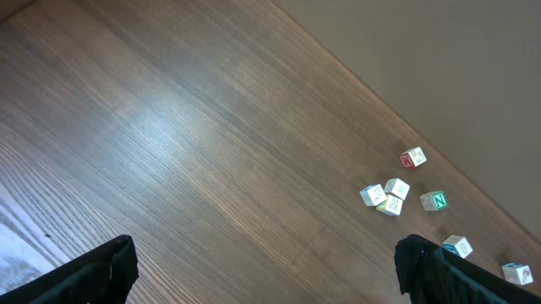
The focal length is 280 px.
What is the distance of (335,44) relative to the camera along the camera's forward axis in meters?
0.557

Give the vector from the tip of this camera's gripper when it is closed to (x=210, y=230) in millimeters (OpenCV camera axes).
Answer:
(-98, 93, 352)

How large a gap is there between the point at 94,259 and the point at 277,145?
436 mm

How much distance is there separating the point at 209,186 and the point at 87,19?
0.371m

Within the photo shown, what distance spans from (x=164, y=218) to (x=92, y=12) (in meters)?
0.392

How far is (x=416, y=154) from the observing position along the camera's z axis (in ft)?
1.730

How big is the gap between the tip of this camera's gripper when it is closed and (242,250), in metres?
0.380

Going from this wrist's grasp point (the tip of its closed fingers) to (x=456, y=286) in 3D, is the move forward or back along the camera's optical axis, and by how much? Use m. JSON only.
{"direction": "back", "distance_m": 0.026}

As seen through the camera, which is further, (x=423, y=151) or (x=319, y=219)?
(x=423, y=151)

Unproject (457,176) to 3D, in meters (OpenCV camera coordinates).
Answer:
(0.392, 0.051, 0.572)

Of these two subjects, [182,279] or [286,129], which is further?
[286,129]

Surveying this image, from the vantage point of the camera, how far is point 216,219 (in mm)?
453

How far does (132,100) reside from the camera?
46.8 centimetres

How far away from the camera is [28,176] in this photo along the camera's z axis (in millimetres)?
411

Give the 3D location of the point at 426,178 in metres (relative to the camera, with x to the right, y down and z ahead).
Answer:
(0.315, 0.053, 0.555)

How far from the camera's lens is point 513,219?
57.7cm

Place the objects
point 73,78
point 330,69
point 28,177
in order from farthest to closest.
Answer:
point 330,69 → point 73,78 → point 28,177

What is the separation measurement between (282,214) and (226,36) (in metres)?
0.353

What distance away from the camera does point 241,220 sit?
461mm

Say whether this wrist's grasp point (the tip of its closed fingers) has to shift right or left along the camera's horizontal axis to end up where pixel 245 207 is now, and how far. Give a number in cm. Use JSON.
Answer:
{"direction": "left", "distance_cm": 4.3}

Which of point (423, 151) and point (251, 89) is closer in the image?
point (251, 89)

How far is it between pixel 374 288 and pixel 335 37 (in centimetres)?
47.8

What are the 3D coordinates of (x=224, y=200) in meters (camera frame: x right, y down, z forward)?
(-0.079, 0.081, 0.462)

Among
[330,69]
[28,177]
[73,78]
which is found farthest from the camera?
[330,69]

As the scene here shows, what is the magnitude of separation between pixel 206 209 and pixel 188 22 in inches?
13.92

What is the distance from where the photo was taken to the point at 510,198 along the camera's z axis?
0.553 meters

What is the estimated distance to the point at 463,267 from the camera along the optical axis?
2.71 inches
